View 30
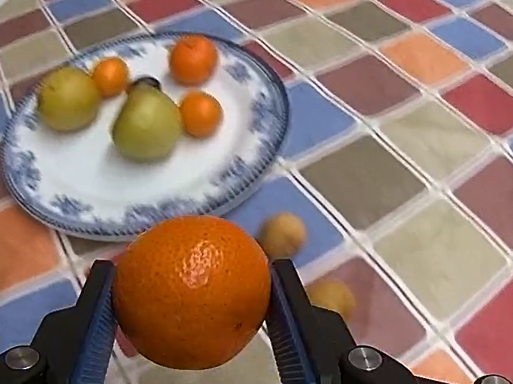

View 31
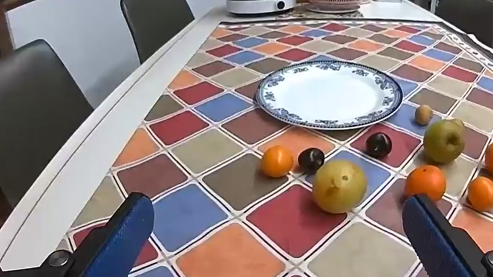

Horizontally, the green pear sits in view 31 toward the right.
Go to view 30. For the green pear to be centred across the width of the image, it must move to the right.
